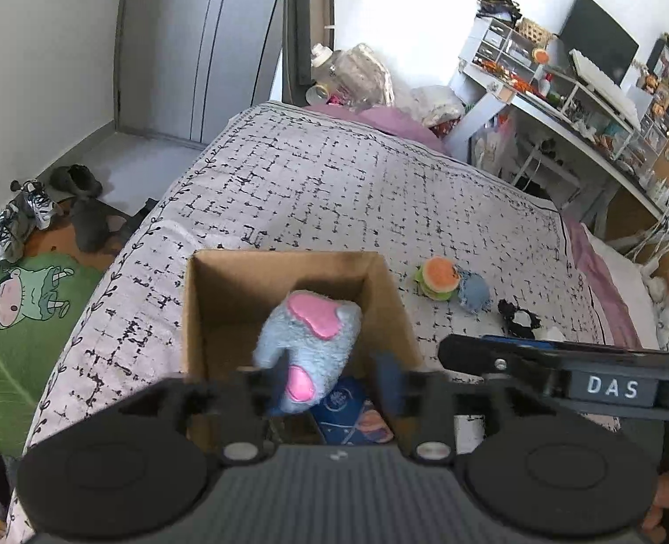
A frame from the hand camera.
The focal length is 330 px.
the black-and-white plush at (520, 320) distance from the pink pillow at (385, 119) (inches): 23
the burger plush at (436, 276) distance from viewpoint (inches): 15
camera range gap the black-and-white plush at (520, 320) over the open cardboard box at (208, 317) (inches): 4
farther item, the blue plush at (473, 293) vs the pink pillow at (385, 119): pink pillow
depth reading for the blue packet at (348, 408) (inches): 10
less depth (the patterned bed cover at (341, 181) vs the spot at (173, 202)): spot at (173, 202)
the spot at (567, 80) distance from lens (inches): 29
